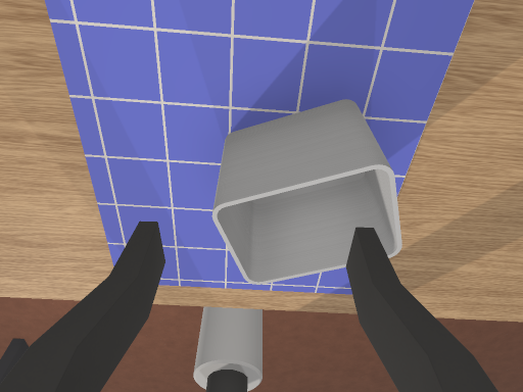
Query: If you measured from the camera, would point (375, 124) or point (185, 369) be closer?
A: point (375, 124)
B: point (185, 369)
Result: A
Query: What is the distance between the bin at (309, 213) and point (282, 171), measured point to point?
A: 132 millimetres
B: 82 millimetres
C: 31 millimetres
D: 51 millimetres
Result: B
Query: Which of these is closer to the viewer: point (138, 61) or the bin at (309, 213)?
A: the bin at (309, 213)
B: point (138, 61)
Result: B
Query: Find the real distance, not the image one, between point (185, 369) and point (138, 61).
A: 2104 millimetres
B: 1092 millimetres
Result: A
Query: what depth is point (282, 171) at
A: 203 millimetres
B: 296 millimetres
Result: A
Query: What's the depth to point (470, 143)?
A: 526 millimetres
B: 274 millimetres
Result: B
